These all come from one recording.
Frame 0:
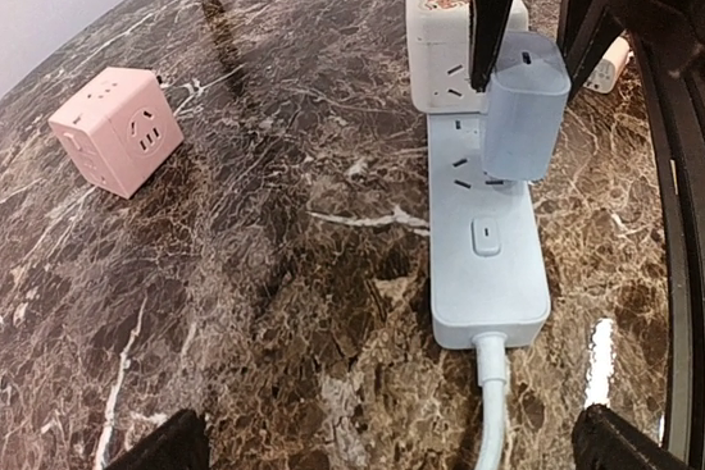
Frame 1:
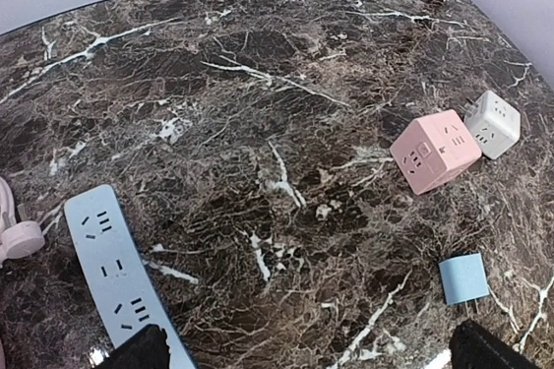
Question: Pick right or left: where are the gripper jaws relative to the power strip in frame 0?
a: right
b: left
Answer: b

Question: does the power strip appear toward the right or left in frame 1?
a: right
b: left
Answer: b

